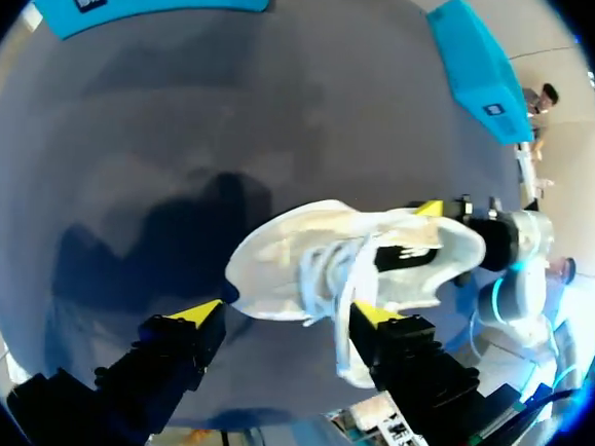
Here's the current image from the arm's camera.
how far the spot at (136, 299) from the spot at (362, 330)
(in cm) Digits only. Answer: 22.9
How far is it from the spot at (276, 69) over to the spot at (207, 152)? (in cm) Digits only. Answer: 12.8
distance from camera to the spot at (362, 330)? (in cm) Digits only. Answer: 9.0
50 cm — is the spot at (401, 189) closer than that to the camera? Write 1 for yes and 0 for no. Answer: 1
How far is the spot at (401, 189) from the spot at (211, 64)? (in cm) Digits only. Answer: 29.1
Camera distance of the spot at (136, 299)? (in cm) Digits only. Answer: 18.0
